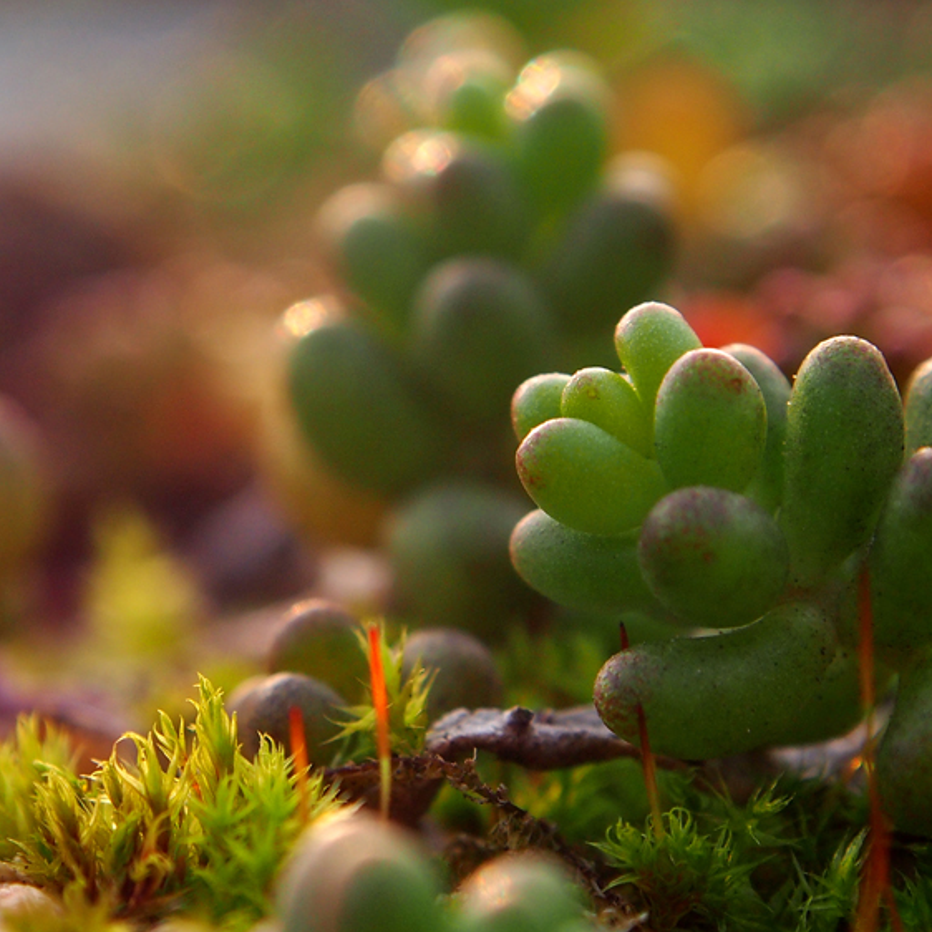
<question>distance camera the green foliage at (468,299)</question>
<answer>13.1 centimetres.</answer>
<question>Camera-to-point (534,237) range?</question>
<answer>14.1 centimetres.</answer>
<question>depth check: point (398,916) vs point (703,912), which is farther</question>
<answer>Point (703,912).</answer>
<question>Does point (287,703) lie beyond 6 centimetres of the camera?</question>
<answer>Yes.</answer>
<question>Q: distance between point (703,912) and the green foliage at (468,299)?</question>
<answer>4.6 centimetres.</answer>
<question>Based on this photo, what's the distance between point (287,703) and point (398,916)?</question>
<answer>3.4 centimetres.</answer>
